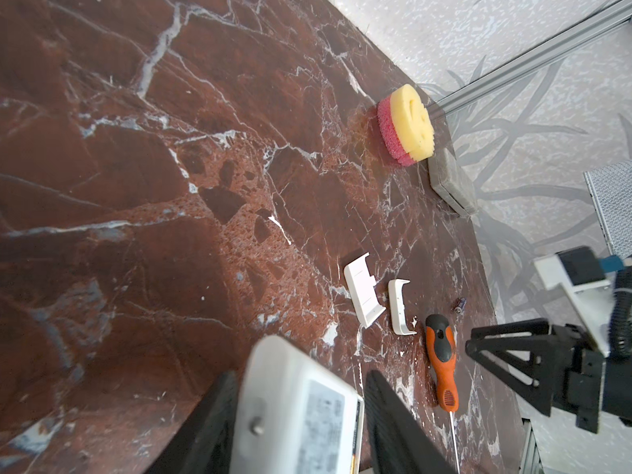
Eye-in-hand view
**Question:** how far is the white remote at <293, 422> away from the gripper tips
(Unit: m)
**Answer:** 0.012 m.

